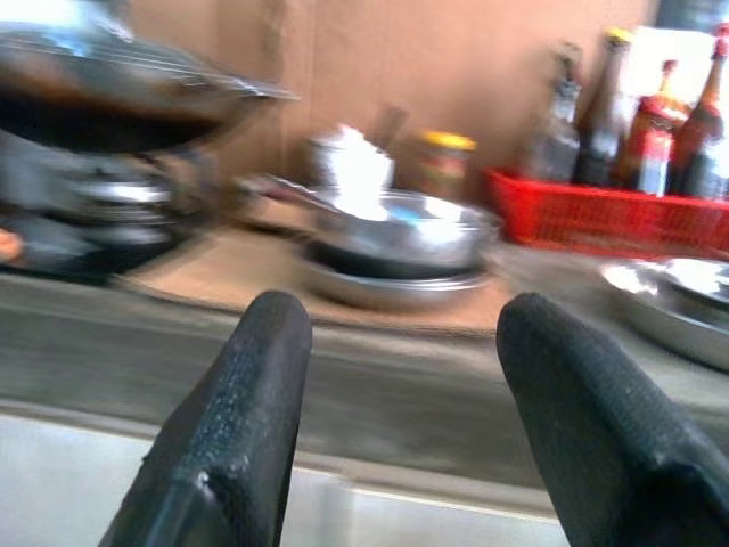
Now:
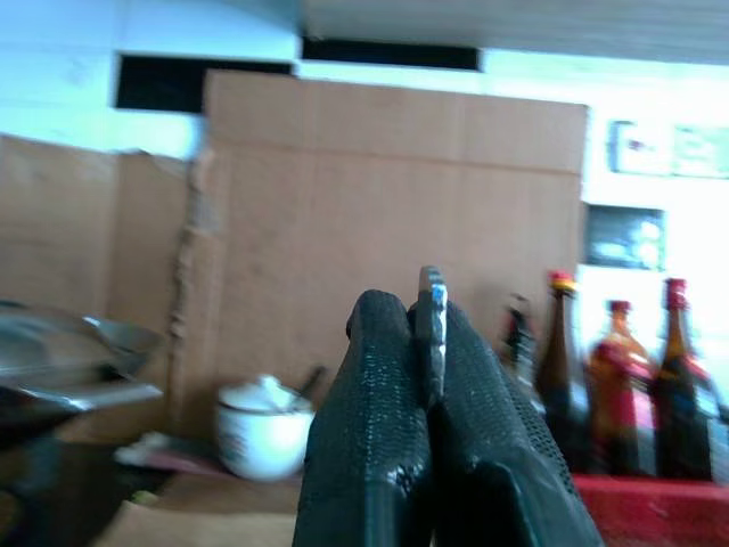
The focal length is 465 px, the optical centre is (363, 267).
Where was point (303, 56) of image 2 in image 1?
out of view
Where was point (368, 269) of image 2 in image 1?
[440, 36]
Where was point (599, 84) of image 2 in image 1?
out of view
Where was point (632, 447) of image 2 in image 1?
[648, 174]
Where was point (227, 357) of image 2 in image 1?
[320, 117]
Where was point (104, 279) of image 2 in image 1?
[214, 51]
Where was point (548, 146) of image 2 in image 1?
out of view
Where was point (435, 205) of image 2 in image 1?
out of view
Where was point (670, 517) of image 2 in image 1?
[662, 220]
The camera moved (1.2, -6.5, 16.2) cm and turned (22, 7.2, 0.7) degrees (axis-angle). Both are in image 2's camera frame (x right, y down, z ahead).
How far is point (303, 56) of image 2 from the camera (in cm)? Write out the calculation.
Match in image 1: out of view, so can't triangulate
Depth by eye ~ 74.6 cm
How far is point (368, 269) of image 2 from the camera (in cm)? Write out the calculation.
Match in image 1: (440, 36)
Lens distortion: small
Without the rotation = (440, 36) rotated by (-22, -7.2, -0.7) degrees = (374, 232)
Shift in y = 232 - 269 = -37 px
Pixels from centre = 232 - 267 = -35 px
Depth = (focal length * move down - pixels from centre * move ahead) / shift = (465 * (-6.5) - (-35) * 16.2) / (-37) = (-3022.5 - (-567)) / (-37) = -2455.5 / (-37) = 66.4 cm
